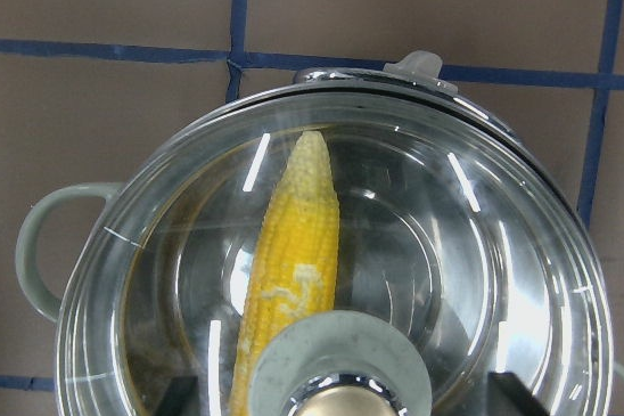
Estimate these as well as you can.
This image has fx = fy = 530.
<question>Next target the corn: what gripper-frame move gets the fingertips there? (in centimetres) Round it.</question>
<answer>Left by 2 cm, up by 0 cm, forward by 11 cm</answer>
